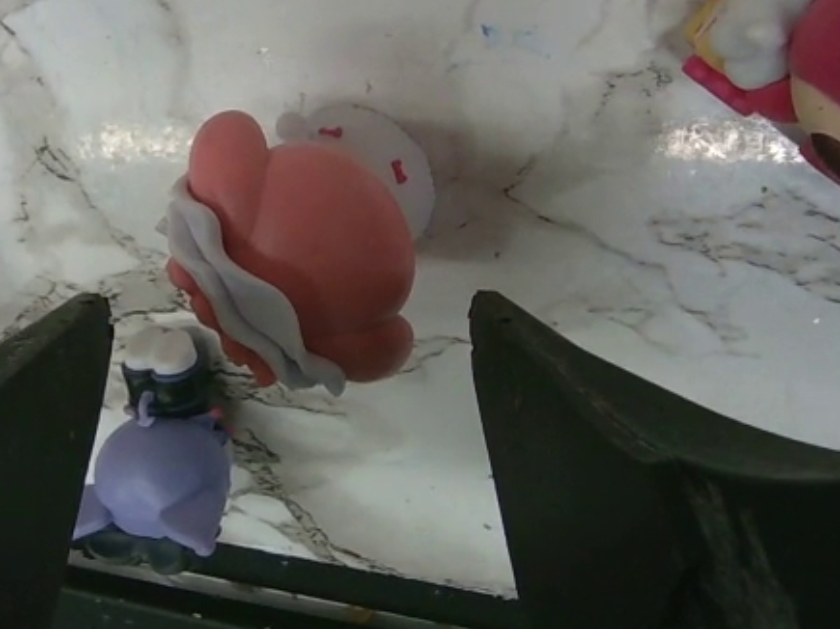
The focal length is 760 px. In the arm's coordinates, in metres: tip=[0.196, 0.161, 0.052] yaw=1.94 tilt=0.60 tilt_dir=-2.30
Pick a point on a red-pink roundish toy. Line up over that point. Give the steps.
Red-pink roundish toy: at (812, 39)
Where the gripper would land: (287, 312)
Offset right in the picture ≈ 0.081 m
Offset up in the picture ≈ 0.056 m
Picture right, in the arm's axes = (cos(yaw), sin(yaw)) = (cos(1.94), sin(1.94)) = (-0.361, 0.933)
Picture up, in the arm's axes = (-sin(yaw), cos(yaw)) = (-0.933, -0.361)
Move = offset right × picture right + offset up × picture up = 0.081 × (-0.361, 0.933) + 0.056 × (-0.933, -0.361) = (-0.081, 0.055) m
New position = tip + move = (0.196, 0.161) + (-0.081, 0.055) = (0.115, 0.216) m
Length of the move = √((-0.081)² + 0.055²) = 0.098 m
Lined up before moving (within 0.02 m)? 0.098 ≥ 0.02, so no
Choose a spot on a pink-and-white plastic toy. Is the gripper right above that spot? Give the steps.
Pink-and-white plastic toy: at (288, 236)
Where the gripper would land: (287, 312)
Offset right in the picture ≈ 0.006 m
Offset up in the picture ≈ 0.023 m
Picture right, in the arm's axes = (cos(yaw), sin(yaw)) = (cos(1.94), sin(1.94)) = (-0.361, 0.933)
Picture up, in the arm's axes = (-sin(yaw), cos(yaw)) = (-0.933, -0.361)
Move = offset right × picture right + offset up × picture up = 0.006 × (-0.361, 0.933) + 0.023 × (-0.933, -0.361) = (-0.024, -0.003) m
New position = tip + move = (0.196, 0.161) + (-0.024, -0.003) = (0.172, 0.158) m
Length of the move = √((-0.024)² + (-0.003)²) = 0.024 m
Lined up (within 0.02 m)? 0.024 ≥ 0.02, so no
